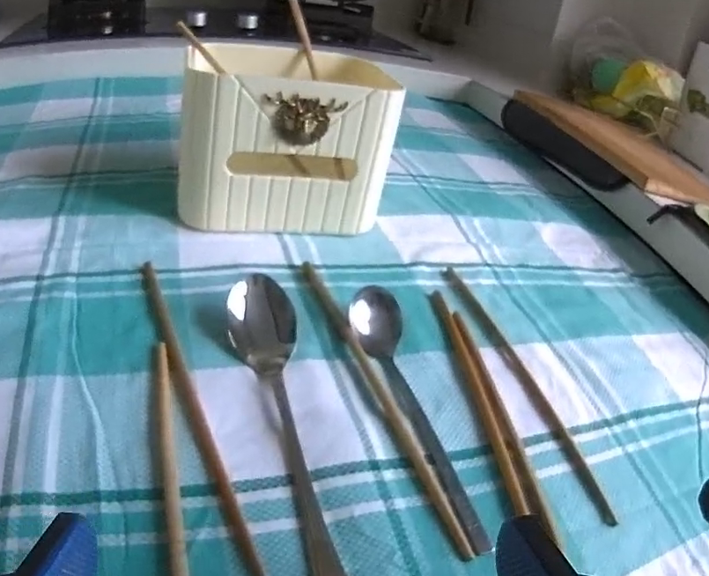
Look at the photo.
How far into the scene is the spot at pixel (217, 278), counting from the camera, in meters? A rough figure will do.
0.36 meters
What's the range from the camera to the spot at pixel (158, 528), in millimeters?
203 millimeters
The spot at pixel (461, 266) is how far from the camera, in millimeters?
441 millimeters
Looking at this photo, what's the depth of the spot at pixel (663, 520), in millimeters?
263 millimeters
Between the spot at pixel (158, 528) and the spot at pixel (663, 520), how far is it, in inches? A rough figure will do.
11 inches
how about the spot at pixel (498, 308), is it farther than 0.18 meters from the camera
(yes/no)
yes
